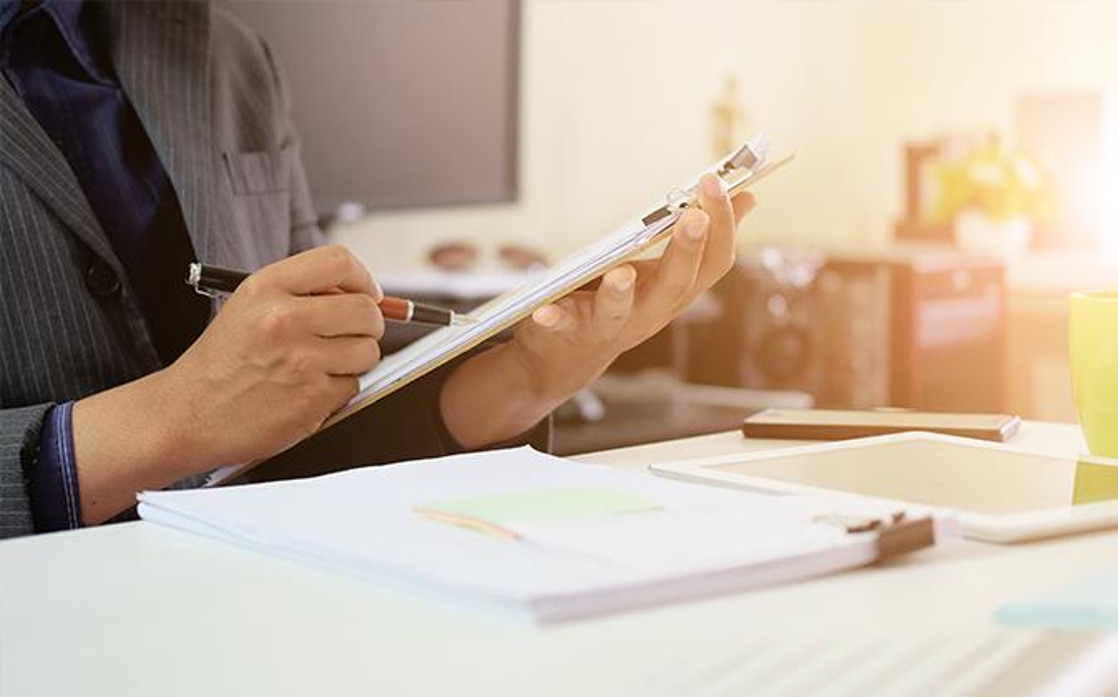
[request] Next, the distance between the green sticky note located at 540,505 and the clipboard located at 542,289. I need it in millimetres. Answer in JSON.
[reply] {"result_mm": 171}
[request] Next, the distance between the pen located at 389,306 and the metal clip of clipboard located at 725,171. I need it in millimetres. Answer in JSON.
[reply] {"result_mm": 172}
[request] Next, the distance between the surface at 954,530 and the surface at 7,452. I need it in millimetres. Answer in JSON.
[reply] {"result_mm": 455}
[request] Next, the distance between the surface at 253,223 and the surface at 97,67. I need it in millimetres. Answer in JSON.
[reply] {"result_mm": 130}
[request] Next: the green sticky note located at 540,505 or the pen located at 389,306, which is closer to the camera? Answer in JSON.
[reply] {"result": "green sticky note"}
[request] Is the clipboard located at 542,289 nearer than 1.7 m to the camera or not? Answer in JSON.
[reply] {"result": true}
